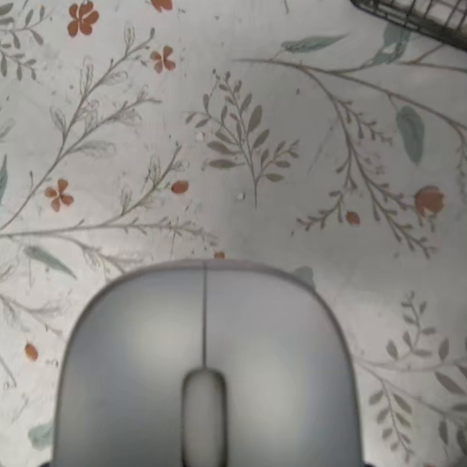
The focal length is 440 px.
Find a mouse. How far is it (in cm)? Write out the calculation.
Location: (208, 455)
Endpoints: (53, 449), (361, 449)
Span in pixels = 361 - 53 = 308 px
True span ≈ 5.1 cm
Depth = focal length × true span / span in pixels = 440 × 5.1 / 308 = 7.3 cm
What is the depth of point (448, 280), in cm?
17.6
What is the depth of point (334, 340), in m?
0.075
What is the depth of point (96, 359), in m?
0.076
